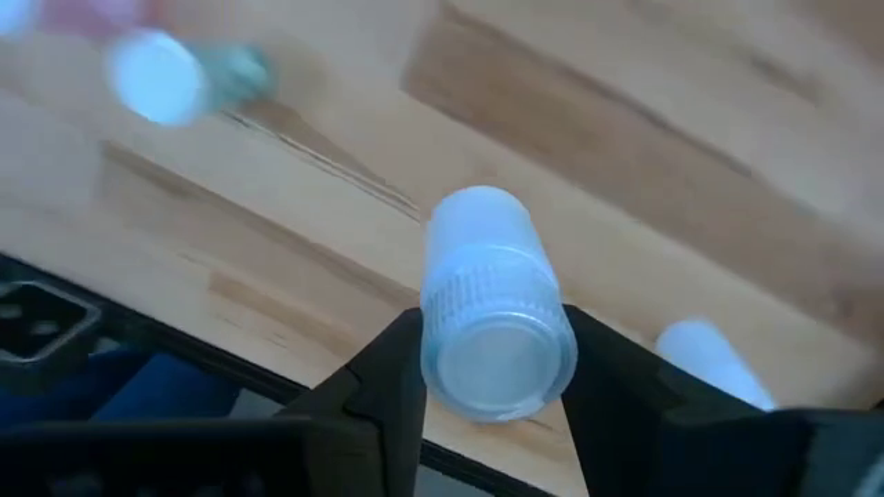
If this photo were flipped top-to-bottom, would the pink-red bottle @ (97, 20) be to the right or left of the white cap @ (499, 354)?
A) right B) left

B

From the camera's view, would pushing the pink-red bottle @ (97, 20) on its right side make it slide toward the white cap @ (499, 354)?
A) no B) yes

A

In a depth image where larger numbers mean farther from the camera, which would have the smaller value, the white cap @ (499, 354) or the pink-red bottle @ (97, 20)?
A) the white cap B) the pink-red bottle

A

